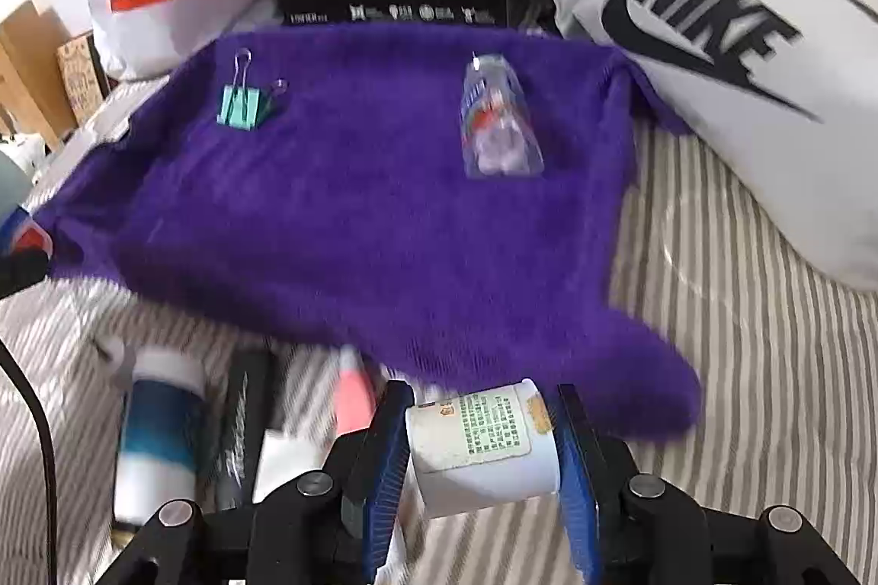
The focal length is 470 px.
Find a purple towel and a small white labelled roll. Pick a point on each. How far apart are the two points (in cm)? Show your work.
Purple towel: at (334, 224), depth ≈ 22.9 cm
Small white labelled roll: at (486, 448), depth ≈ 9.7 cm
Difference in the image plane ≈ 9.9 cm
Depth difference = 22.9 − 9.7 = 13.2 cm
Distance = √(difference in the image plane² + depth difference²) = √(9.9² + 13.2²) = 16.5 cm
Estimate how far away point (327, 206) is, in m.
0.236
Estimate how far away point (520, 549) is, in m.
0.147
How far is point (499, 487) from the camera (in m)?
0.096
